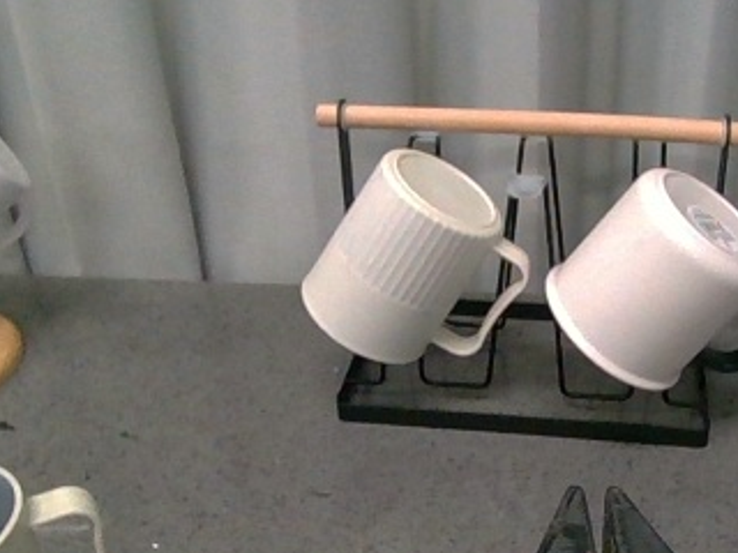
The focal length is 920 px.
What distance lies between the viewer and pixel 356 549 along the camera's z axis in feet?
1.55

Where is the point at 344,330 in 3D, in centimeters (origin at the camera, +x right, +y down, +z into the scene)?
(-1.2, 3.0, 50.8)

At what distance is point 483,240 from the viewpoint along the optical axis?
0.48m

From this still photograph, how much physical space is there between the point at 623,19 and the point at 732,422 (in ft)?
0.93

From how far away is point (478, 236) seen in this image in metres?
0.48

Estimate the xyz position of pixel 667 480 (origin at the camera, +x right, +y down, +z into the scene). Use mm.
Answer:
(167, 114, 495)

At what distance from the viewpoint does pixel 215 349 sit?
65.0 centimetres

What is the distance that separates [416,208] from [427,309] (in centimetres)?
6.2

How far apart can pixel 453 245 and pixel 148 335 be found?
0.29m

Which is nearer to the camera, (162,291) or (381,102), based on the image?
(381,102)

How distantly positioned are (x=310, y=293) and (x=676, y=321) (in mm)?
202

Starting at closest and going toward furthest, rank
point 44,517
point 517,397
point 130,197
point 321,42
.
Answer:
point 44,517
point 517,397
point 321,42
point 130,197

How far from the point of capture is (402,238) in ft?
1.56

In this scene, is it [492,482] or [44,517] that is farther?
[492,482]

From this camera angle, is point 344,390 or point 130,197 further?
point 130,197

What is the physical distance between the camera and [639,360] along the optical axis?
0.46 meters

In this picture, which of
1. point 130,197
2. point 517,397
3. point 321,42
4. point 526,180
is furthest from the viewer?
point 130,197

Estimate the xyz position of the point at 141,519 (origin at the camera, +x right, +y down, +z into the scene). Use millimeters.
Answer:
(-120, 131, 509)

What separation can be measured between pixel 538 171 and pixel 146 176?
0.30 metres

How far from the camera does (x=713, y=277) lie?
431 millimetres

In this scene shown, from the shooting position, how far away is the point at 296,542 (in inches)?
18.95

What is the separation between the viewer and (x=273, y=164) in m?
0.68

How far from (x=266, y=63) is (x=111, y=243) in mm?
199
